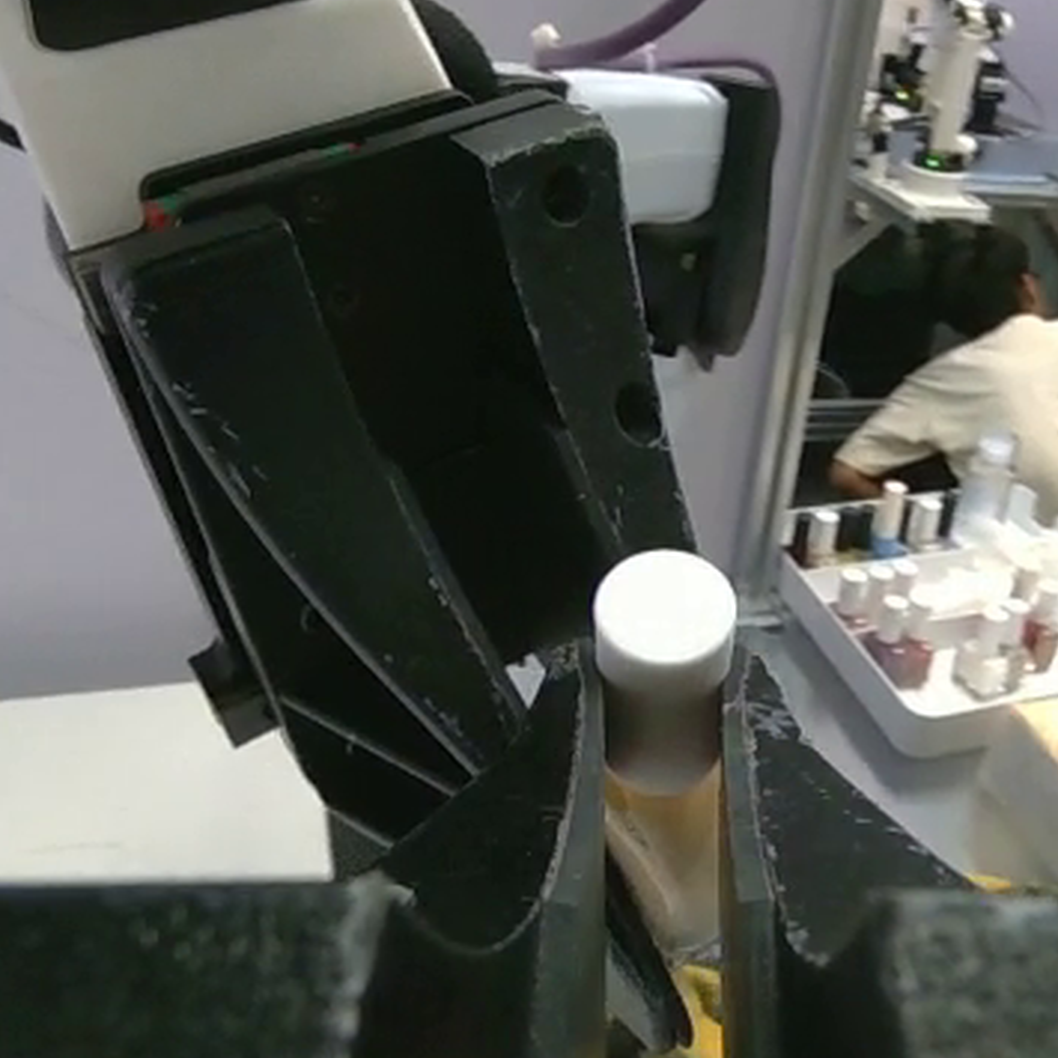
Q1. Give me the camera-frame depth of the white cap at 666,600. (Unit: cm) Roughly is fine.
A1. 13 cm

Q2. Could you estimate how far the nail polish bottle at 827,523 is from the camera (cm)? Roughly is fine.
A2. 83 cm

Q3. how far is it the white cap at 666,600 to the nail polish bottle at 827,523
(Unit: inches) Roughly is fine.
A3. 28 in

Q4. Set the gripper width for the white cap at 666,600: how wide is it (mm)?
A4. 16 mm

